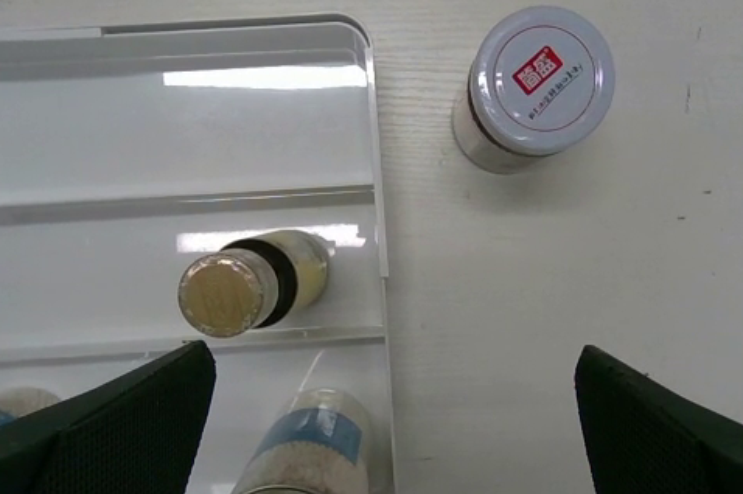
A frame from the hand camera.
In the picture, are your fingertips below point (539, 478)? no
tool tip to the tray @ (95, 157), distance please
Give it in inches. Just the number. 10.7
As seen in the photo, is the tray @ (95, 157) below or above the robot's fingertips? above
